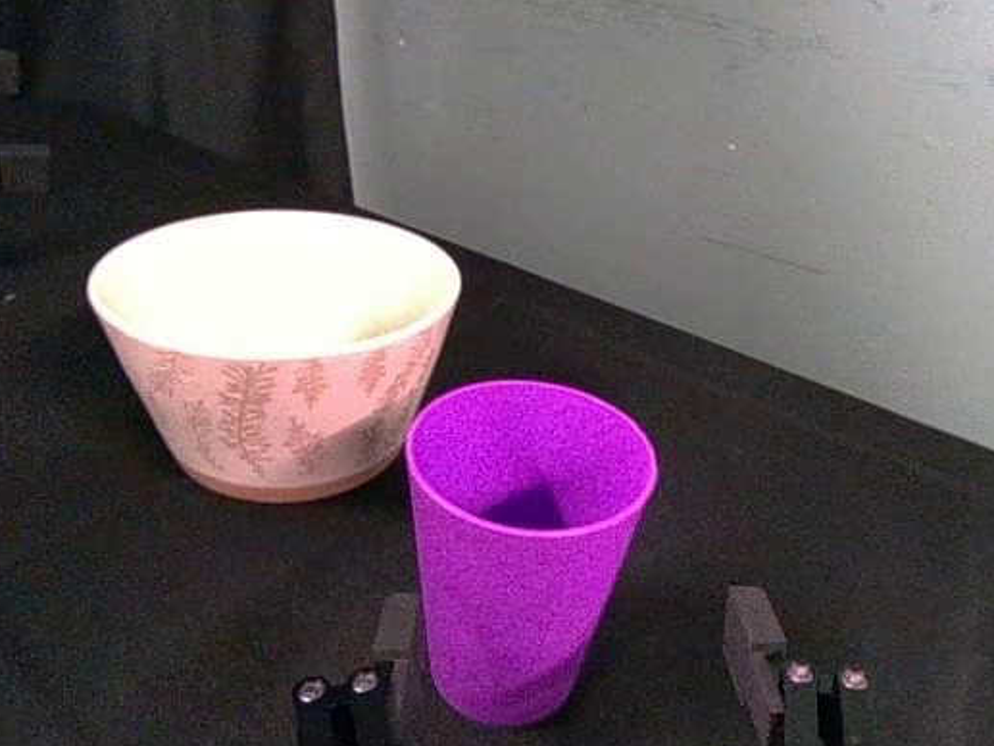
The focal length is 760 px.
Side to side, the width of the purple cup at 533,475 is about 6 cm.
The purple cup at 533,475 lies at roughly 23 cm from the camera.
